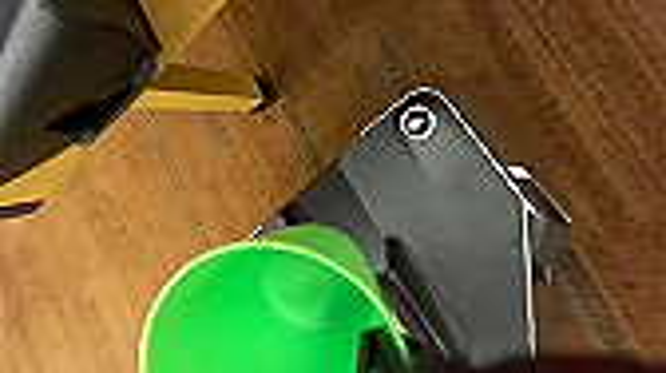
depth reading for the small green plastic bowl located at [267, 307] = 18.1 cm
depth reading for the point at [453, 275] = 55.0 cm
depth reading for the point at [25, 77] = 20.2 cm
depth reading for the point at [327, 323] = 18.5 cm
depth reading for the point at [549, 236] = 49.4 cm
depth reading for the point at [49, 279] = 172.2 cm
Euclidean distance the small green plastic bowl located at [267, 307] to the point at [549, 236] = 45.7 cm
